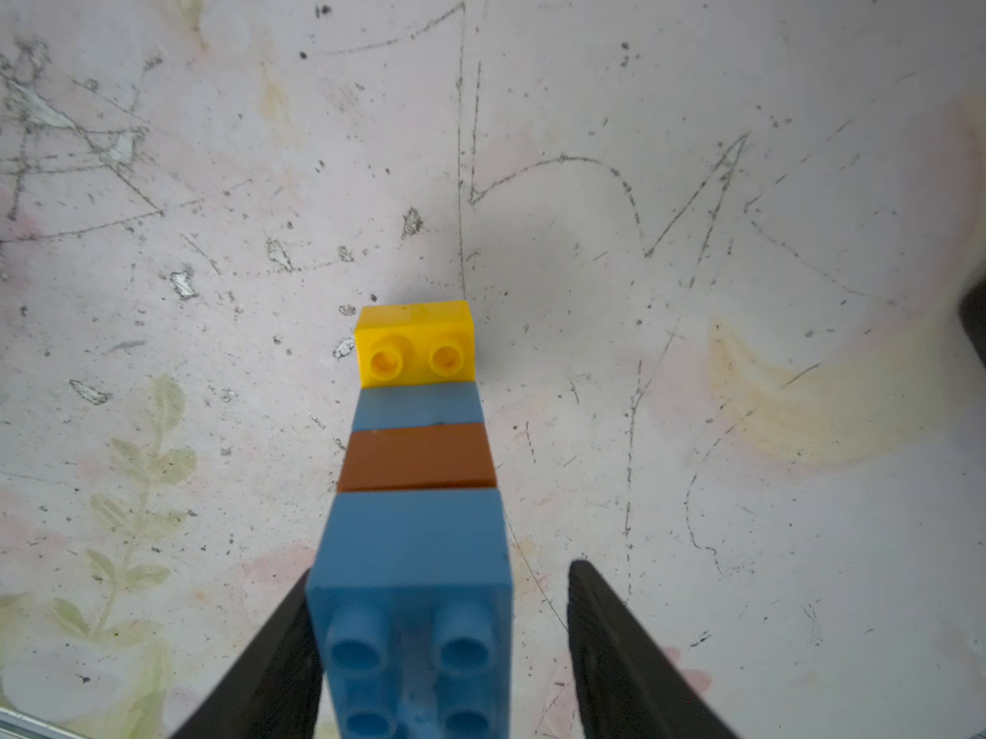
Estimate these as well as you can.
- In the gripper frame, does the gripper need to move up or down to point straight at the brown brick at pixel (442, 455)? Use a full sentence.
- In gripper coordinates, the vertical direction toward the brown brick at pixel (442, 455) is up.
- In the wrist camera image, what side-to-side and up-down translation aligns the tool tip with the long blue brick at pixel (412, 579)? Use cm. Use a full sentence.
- The sideways and vertical offset from the gripper's axis to the long blue brick at pixel (412, 579) is 0.5 centimeters to the left and 2.8 centimeters up.
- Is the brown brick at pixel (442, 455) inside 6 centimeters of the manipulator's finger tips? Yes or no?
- yes
